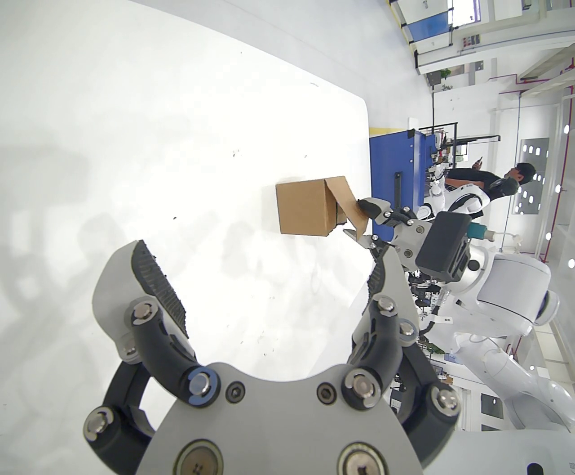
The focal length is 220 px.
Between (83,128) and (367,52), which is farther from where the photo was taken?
(367,52)

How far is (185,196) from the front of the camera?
0.218 m

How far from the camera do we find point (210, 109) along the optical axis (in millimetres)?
233

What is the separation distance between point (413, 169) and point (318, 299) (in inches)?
23.49

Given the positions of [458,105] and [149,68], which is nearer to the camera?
[149,68]

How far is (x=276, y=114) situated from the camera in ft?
1.065

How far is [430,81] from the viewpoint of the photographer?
5.534 metres

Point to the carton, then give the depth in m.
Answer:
[305,212], 0.319 m

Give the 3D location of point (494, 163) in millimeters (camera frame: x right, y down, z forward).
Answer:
(5497, -2045, 5110)

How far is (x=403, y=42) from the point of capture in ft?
14.895

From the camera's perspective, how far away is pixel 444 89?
5468mm

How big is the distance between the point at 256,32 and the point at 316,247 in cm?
143.1

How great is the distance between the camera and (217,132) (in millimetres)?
243

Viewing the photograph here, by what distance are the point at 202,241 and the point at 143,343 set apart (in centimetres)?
18.2

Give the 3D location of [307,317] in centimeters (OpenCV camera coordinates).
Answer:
(5.9, 15.5, 44.9)

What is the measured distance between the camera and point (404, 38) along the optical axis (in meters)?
4.583

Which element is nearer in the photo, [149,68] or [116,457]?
[116,457]

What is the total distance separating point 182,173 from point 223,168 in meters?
0.054
